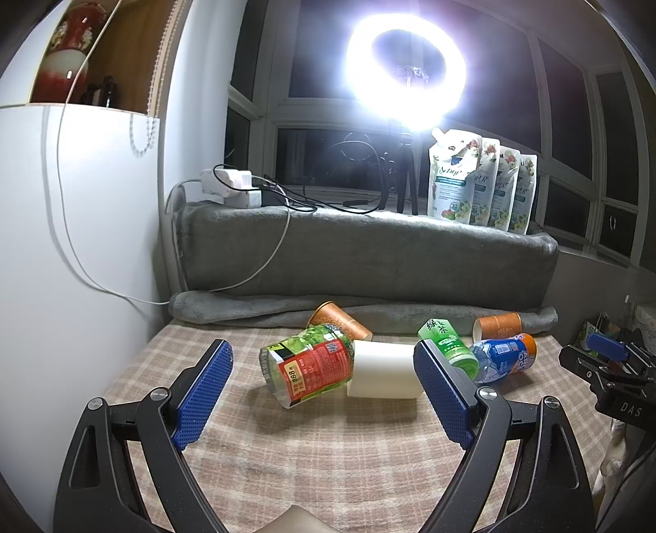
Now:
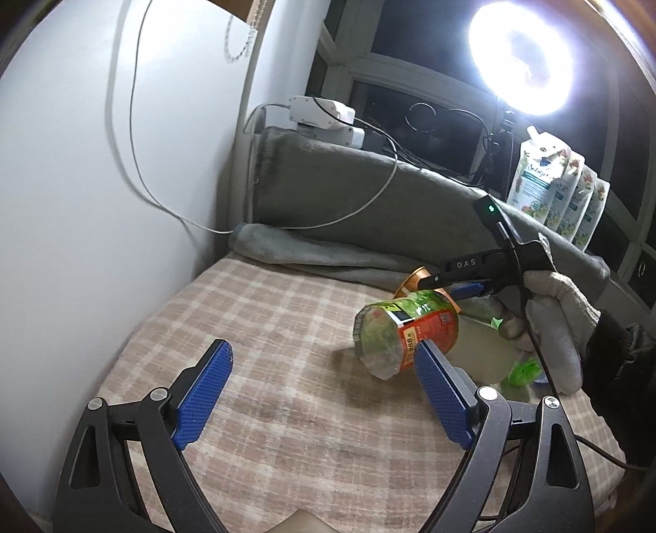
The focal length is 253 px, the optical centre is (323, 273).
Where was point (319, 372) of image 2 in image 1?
[234, 408]
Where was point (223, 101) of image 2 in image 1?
[141, 192]
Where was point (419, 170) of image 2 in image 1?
[312, 213]
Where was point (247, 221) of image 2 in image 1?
[182, 290]
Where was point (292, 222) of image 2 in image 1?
[218, 284]
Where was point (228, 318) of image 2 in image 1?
[168, 373]
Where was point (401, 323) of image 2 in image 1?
[281, 359]
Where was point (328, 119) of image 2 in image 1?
[226, 189]
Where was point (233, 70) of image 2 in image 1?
[144, 162]
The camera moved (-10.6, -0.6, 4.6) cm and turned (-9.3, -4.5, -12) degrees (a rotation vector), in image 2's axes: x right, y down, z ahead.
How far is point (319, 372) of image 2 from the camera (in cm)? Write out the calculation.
In image 1: (234, 408)
Lens distortion: too large to triangulate
Estimated depth ≈ 23.8 cm
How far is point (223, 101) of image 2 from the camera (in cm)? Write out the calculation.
In image 1: (141, 192)
Lens distortion: too large to triangulate
Estimated depth ≈ 29.2 cm
